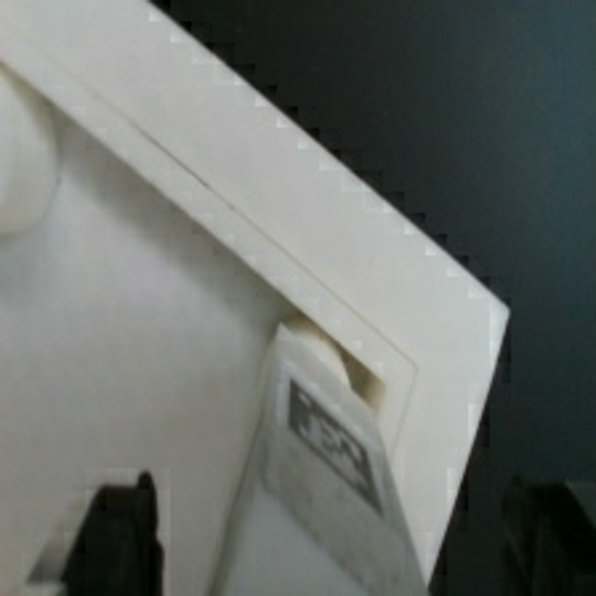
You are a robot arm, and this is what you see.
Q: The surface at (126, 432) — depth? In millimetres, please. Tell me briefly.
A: Close to 157 mm.
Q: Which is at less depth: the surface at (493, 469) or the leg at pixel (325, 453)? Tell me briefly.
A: The leg at pixel (325, 453), I think.
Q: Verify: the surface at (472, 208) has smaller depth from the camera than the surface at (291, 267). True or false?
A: False
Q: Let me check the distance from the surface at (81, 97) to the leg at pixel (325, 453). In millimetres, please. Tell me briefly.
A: ~96 mm
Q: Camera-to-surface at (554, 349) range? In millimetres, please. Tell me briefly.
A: Roughly 156 mm from the viewpoint.
